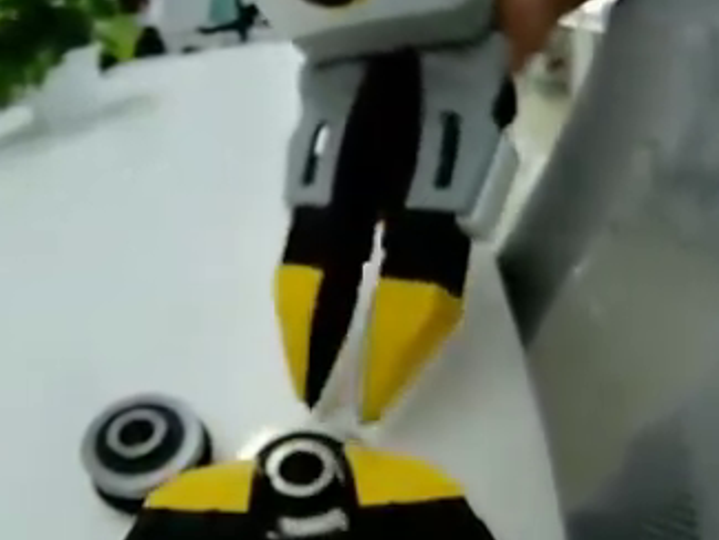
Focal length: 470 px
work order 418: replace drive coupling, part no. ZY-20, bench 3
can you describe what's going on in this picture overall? it's a slightly blurry view of a white tabletop with a grey, black and yellow device reaching in from the top. there are round black and silver ringed pieces near the bottom, with more black and yellow parts along the lower edge. some greenery shows in the background and there's a grey surface on the right.
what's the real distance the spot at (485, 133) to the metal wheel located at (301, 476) 11.2 centimetres
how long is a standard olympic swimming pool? an olympic swimming pool is 50 metres long.
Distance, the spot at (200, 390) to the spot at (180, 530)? roughly 10.0 centimetres
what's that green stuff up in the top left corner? leaves of a plant
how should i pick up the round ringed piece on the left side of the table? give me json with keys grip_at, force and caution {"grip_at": "opposite sides of the outer rim", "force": "gentle but firm", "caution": "keep it level and don't bump the parts next to it"}
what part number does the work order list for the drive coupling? the part number listed is ZY-20.
